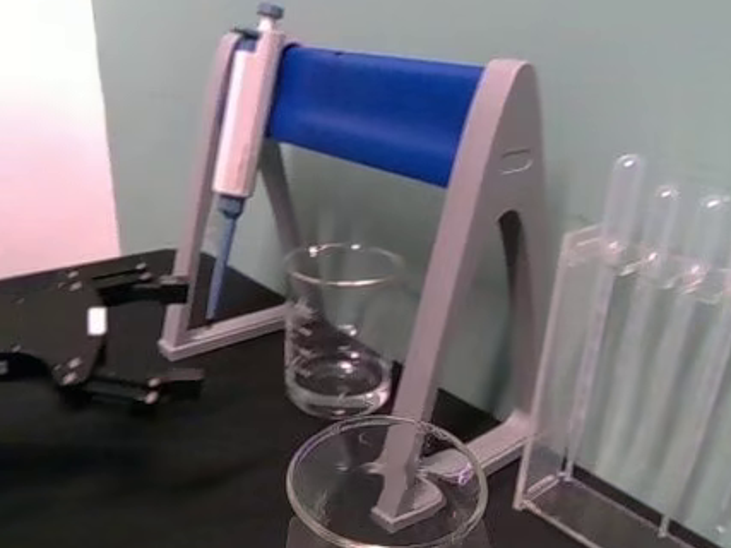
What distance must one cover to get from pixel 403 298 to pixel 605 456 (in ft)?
0.717

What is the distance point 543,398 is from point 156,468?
0.858ft

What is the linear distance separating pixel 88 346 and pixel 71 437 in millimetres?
155

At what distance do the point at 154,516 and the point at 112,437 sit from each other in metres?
0.097

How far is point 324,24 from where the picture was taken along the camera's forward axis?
60.4 centimetres

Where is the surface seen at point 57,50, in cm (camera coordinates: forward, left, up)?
(96.1, 43.3, 31.3)

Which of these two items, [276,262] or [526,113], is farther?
[276,262]

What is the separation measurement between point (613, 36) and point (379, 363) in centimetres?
28.3

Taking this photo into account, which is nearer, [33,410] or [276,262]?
[33,410]

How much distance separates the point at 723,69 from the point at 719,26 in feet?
0.071

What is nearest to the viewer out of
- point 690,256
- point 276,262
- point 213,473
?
point 690,256

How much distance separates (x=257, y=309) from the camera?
2.340 feet

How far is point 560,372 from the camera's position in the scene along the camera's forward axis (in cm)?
41.3

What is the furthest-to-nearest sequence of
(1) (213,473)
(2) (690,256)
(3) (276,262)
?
(3) (276,262), (1) (213,473), (2) (690,256)

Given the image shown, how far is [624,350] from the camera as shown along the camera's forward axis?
1.383ft

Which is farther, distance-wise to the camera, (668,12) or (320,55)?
(320,55)

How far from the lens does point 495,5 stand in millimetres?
467

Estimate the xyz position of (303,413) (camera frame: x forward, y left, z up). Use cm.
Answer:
(52.6, 4.9, -11.1)

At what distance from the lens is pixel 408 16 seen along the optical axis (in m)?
0.529

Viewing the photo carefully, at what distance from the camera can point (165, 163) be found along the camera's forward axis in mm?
918

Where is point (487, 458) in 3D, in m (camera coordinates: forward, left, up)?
(0.463, -0.085, -0.129)

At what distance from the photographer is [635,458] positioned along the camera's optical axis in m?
0.443

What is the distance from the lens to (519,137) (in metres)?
0.374
